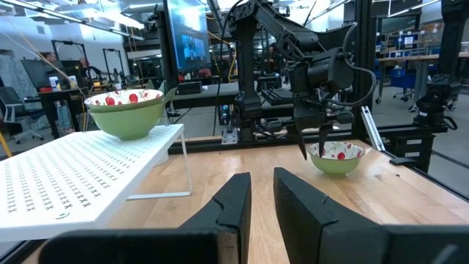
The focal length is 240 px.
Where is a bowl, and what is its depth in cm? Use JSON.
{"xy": [342, 153], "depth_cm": 55.9}
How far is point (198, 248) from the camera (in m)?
0.035
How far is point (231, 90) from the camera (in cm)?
118.2
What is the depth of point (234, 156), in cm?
69.8
